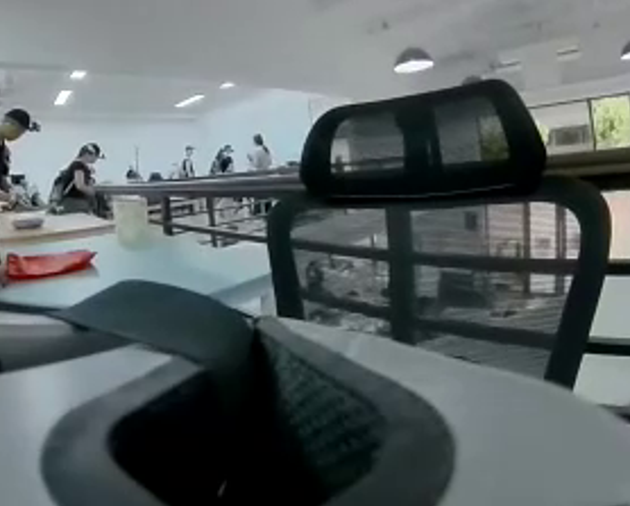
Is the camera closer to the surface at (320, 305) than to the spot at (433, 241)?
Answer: no
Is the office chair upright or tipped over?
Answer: The office chair is upright.
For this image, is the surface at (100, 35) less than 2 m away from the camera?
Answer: no
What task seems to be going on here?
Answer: It isn't clear what the task is, but people in caps seem to be working at tables in the background.
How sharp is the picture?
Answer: The picture is soft and blurry, with little fine detail.
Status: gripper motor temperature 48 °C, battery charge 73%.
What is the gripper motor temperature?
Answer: 48 °C
